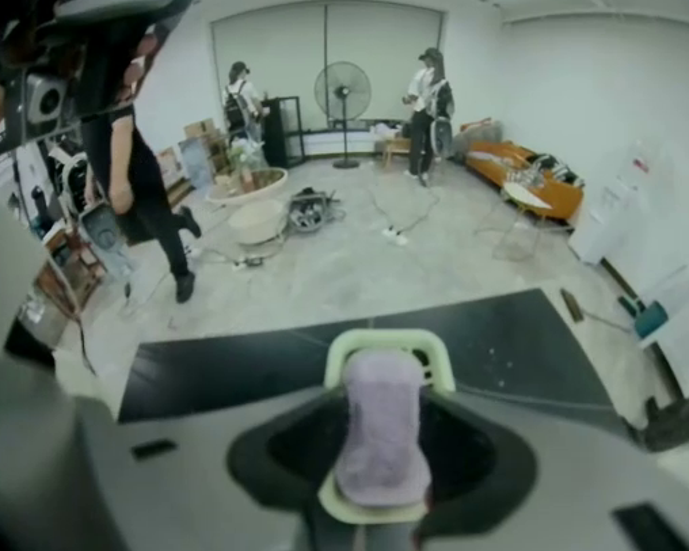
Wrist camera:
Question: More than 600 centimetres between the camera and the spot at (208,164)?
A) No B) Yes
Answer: A) No

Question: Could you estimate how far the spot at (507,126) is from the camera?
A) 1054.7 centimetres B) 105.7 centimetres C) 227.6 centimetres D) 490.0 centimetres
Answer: C) 227.6 centimetres

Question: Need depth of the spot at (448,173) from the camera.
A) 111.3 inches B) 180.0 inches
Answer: A) 111.3 inches

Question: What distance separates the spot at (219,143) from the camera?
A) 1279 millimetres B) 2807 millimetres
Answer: B) 2807 millimetres

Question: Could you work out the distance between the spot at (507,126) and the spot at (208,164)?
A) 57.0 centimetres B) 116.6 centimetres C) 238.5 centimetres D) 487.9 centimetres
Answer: D) 487.9 centimetres

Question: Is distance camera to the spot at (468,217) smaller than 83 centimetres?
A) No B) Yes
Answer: A) No

